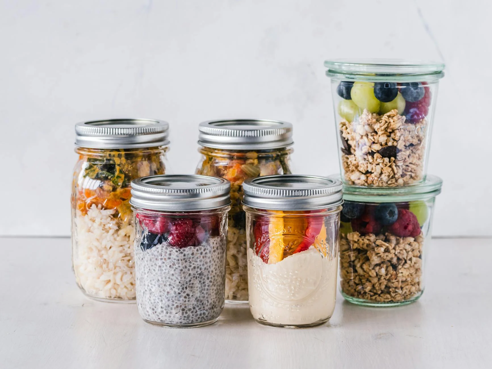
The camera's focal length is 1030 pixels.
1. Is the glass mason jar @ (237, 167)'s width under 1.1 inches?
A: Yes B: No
B
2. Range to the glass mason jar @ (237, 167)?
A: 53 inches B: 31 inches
B
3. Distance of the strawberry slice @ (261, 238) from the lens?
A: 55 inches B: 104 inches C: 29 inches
C
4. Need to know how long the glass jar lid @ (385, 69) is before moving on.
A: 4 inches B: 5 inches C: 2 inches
A
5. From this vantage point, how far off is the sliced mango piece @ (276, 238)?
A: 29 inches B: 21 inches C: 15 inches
A
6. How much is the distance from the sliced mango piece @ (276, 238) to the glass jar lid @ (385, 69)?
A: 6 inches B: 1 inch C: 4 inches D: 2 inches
A
